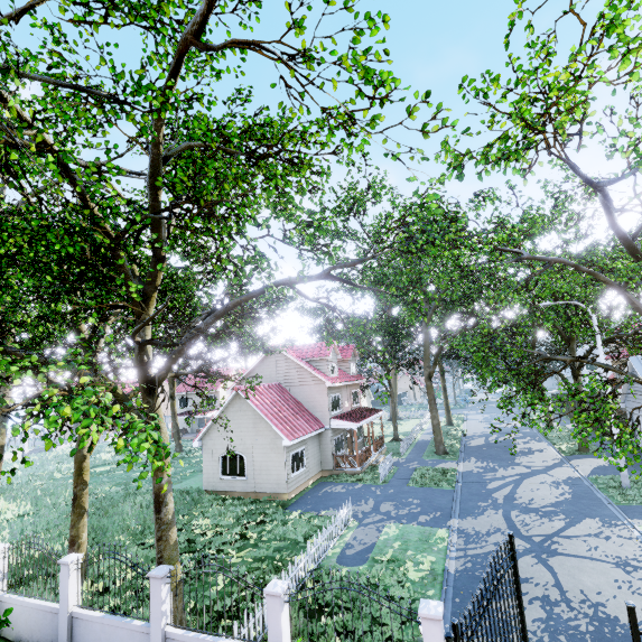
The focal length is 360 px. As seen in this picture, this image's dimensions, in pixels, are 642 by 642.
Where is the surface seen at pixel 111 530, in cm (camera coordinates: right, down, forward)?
(-1036, 1043, 1807)

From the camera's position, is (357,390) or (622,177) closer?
(622,177)

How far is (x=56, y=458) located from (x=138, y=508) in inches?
1126

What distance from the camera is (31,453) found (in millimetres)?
46102

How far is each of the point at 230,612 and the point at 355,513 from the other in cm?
826

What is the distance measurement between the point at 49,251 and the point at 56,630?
11473mm

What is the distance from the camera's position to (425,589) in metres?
11.3

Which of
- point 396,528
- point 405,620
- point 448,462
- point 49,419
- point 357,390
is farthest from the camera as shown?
point 357,390

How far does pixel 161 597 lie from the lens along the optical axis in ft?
28.8

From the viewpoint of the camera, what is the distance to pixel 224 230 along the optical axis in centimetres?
874

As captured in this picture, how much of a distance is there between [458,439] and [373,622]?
27.2 metres

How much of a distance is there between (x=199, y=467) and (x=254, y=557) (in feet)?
61.4

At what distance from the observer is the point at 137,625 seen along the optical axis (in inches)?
357

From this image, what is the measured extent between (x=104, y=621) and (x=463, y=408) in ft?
192

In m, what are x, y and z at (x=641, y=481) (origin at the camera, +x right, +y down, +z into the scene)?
(17.12, 8.58, 18.38)

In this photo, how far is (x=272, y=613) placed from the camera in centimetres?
761

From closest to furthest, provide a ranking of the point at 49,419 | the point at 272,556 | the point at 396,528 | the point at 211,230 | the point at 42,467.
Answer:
the point at 49,419
the point at 211,230
the point at 272,556
the point at 396,528
the point at 42,467

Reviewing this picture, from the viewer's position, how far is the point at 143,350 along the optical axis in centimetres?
1026

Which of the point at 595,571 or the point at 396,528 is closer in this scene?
the point at 595,571

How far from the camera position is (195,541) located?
15.6 meters

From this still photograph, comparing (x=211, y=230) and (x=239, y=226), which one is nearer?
(x=239, y=226)

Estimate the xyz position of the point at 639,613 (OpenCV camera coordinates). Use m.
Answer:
(8.61, 7.92, 9.27)

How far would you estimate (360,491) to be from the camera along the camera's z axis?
826 inches
